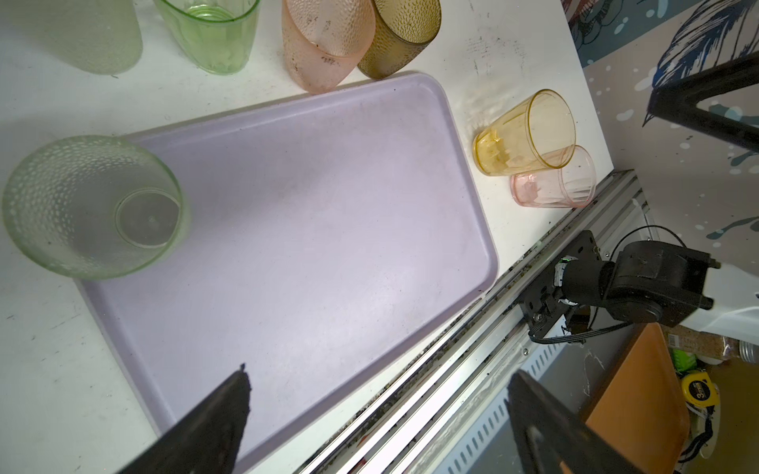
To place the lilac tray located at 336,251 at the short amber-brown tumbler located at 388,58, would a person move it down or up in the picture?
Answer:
up
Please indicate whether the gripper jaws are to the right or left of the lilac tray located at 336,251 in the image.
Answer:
right
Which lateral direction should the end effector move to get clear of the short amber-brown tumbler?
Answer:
left
